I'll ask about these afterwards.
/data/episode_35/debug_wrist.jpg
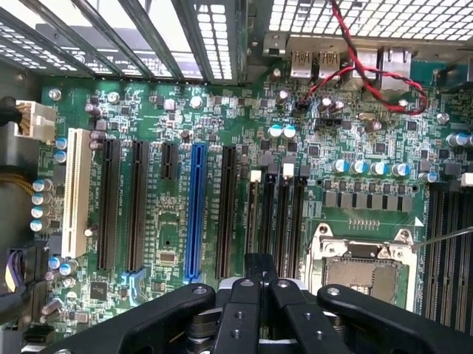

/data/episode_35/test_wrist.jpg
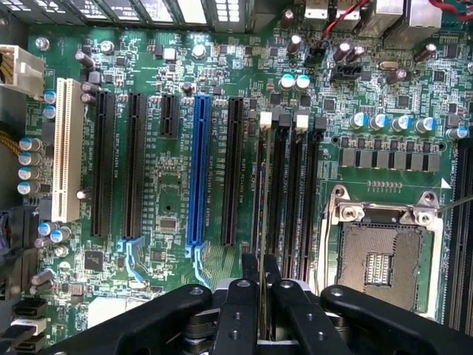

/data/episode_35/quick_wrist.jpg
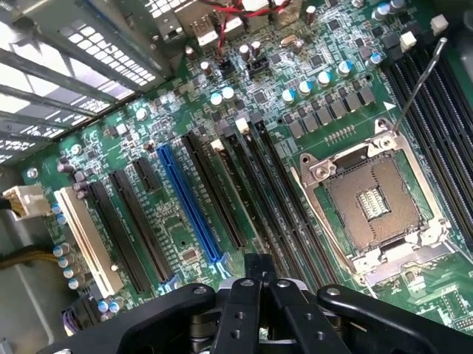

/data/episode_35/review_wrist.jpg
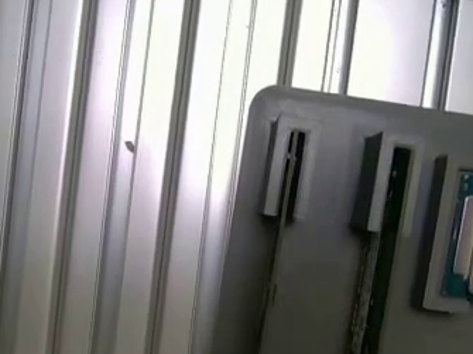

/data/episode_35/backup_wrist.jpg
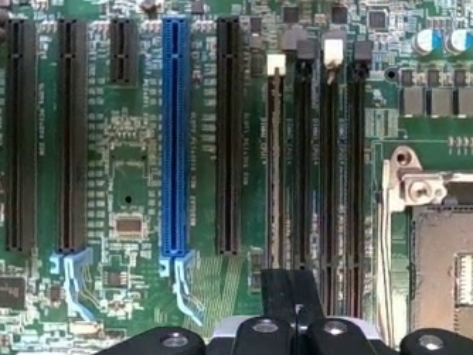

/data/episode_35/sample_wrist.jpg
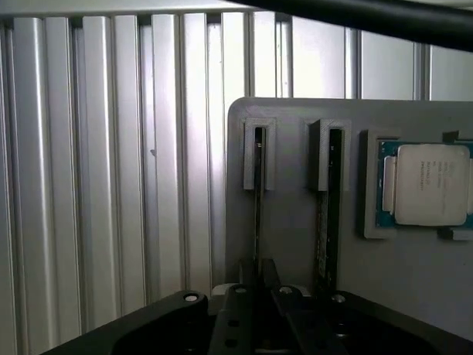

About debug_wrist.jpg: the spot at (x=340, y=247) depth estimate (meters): 0.198
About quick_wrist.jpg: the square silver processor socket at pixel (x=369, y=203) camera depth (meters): 0.201
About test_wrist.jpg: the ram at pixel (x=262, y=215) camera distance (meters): 0.178
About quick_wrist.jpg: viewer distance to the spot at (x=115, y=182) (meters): 0.209
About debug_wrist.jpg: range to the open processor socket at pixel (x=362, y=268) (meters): 0.199
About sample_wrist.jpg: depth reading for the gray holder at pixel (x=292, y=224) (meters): 0.171
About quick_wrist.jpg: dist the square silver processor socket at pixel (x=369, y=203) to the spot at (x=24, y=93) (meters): 0.219
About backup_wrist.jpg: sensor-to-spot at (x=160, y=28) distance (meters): 0.216
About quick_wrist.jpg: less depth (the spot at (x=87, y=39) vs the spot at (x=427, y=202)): spot at (x=87, y=39)
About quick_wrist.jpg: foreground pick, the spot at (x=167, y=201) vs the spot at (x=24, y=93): spot at (x=24, y=93)
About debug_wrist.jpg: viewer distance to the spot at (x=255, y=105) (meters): 0.202
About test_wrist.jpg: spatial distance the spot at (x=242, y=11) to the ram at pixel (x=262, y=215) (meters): 0.116
